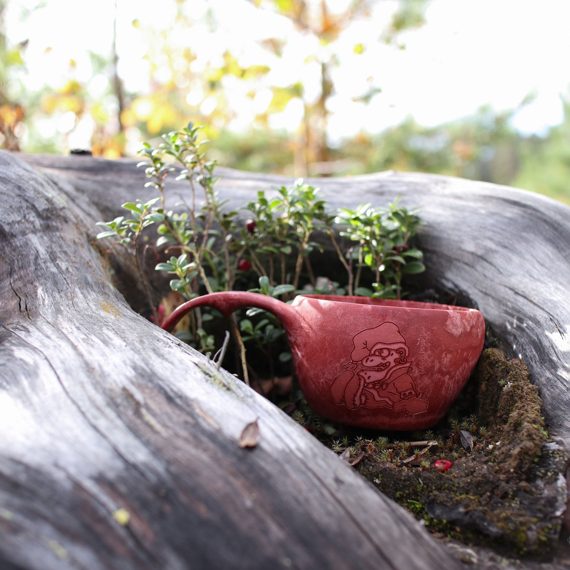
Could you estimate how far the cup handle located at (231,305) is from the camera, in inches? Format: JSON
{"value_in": 11.8}
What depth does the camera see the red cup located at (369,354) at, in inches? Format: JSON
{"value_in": 10.9}
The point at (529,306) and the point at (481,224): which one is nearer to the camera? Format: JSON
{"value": "point at (529,306)"}
